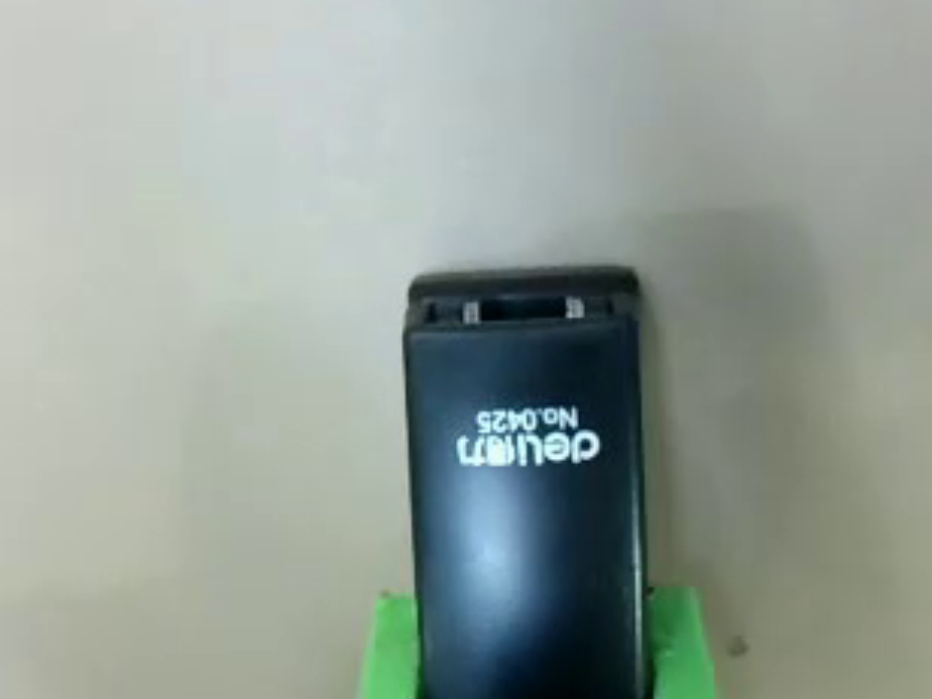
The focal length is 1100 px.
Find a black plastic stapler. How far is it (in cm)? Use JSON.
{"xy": [531, 555], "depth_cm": 12.3}
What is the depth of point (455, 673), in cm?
12.4
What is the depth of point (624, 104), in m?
0.150
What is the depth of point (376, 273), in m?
0.159
